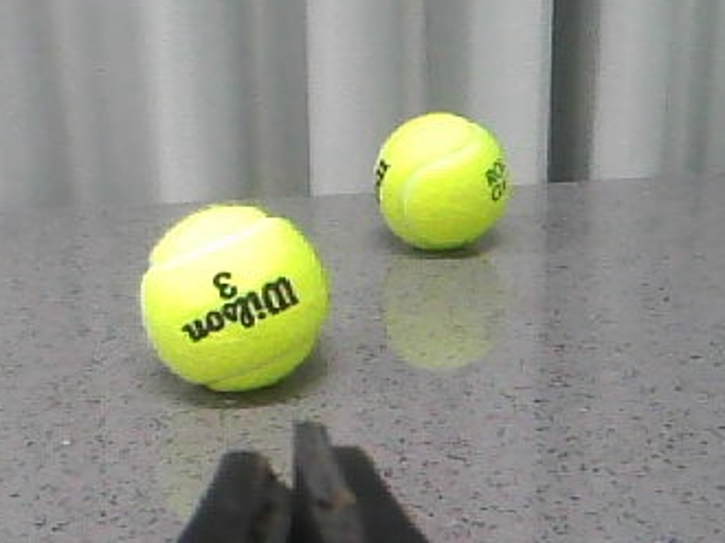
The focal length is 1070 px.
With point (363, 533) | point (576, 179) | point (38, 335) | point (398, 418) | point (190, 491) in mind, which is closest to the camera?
point (363, 533)

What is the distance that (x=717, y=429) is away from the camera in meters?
0.363

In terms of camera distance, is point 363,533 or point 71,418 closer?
point 363,533

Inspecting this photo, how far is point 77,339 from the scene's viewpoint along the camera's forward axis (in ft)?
1.479

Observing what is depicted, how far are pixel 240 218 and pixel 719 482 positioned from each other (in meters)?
0.179

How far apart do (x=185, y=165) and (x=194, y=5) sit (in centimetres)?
9.7

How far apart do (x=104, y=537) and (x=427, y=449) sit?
10.7 centimetres

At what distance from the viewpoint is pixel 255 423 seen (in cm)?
37.3

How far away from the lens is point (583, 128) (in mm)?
687

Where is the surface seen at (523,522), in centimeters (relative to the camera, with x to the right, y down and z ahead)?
(4.6, 7.1, 31.0)

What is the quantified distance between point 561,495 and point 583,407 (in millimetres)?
60

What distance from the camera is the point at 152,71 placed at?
64.2 centimetres

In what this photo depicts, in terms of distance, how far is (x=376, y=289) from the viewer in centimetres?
50.3

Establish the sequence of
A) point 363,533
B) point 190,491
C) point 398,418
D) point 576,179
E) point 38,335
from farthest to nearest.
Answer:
1. point 576,179
2. point 38,335
3. point 398,418
4. point 190,491
5. point 363,533

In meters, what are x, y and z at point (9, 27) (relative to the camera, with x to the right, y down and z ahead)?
(-0.212, -0.147, 0.637)

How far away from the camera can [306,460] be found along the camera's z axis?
112 mm

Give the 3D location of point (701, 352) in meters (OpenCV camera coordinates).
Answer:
(0.128, 0.031, 0.421)

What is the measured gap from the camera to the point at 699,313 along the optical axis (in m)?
0.460

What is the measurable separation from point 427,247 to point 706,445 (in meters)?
0.221

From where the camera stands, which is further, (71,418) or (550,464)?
(71,418)

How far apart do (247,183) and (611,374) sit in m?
0.340

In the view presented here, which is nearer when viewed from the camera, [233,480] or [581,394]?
[233,480]

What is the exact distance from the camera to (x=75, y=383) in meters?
0.409
